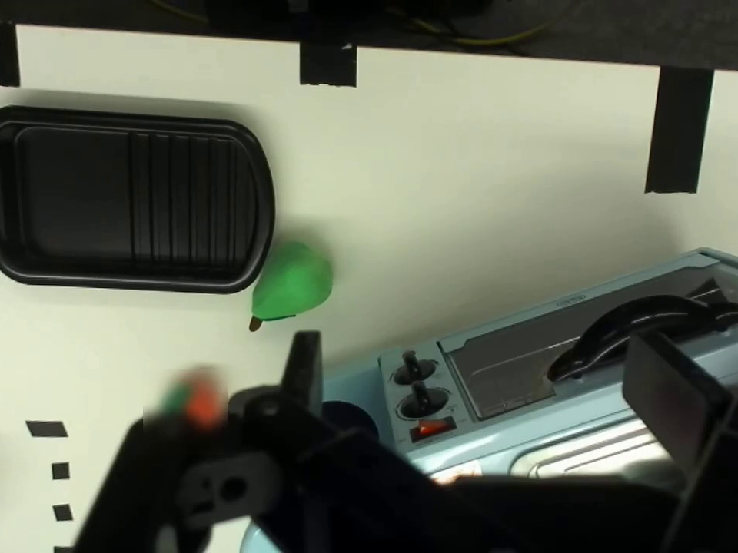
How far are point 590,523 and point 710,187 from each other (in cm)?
55.2

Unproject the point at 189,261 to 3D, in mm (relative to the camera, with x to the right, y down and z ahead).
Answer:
(-167, -14, 522)

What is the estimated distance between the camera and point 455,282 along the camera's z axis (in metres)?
0.548

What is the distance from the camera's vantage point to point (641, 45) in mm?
1167

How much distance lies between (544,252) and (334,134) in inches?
9.03

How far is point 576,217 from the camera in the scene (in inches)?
21.21

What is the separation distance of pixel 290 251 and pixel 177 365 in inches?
6.74

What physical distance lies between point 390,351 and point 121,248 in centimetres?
26.9

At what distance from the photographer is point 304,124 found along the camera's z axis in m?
0.508

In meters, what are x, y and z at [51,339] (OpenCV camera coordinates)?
(-0.309, 0.062, 0.546)

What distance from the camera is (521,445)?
367 mm

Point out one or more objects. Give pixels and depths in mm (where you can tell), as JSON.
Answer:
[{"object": "green pear", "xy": [293, 285], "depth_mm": 487}, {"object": "glass door", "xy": [520, 369]}, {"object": "black door handle", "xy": [644, 309], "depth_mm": 372}, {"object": "red switch", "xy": [431, 428], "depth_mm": 380}, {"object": "black pan", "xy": [75, 196], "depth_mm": 507}]

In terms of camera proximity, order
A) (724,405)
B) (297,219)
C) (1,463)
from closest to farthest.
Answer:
(724,405)
(297,219)
(1,463)

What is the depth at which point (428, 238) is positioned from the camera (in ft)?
1.760

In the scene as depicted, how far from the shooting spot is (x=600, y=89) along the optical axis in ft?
1.684

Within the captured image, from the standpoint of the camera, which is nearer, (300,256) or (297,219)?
(300,256)

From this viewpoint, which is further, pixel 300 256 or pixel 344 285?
pixel 344 285

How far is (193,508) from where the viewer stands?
10.3 cm
